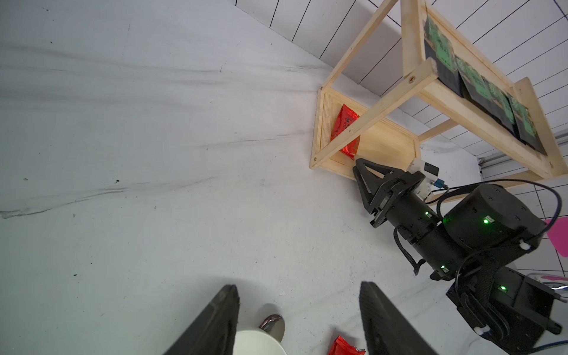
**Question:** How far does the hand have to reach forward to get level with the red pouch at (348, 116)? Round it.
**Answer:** 34 cm from the fingertips.

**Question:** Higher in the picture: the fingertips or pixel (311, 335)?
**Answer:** In the picture, the fingertips appear higher than pixel (311, 335).

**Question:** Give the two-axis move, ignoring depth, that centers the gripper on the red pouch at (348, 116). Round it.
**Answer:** Approximately 11 cm right and 1 cm up.

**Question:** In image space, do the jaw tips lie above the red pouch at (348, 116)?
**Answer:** No.

